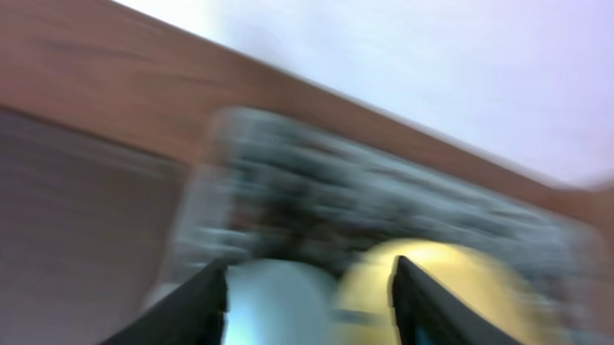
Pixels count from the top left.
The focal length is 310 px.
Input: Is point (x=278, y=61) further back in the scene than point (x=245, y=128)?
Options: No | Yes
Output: Yes
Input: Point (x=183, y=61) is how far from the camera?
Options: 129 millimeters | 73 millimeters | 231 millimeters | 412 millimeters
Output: 412 millimeters
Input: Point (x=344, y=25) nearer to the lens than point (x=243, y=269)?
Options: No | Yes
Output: No
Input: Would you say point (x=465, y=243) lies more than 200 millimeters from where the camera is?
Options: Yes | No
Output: Yes
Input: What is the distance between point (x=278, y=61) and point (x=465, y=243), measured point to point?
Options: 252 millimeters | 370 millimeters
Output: 370 millimeters
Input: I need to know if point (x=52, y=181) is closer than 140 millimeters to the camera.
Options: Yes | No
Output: No
